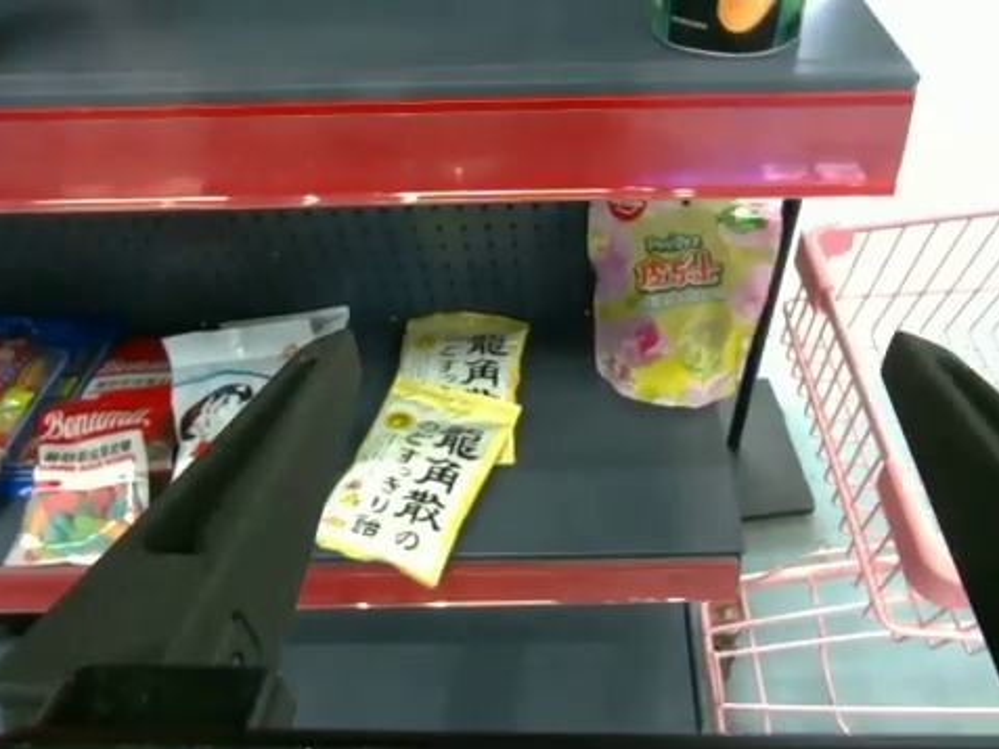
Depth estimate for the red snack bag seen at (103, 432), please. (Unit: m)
It's 0.626 m away.
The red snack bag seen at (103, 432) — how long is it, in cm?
I make the red snack bag seen at (103, 432) about 16.0 cm.
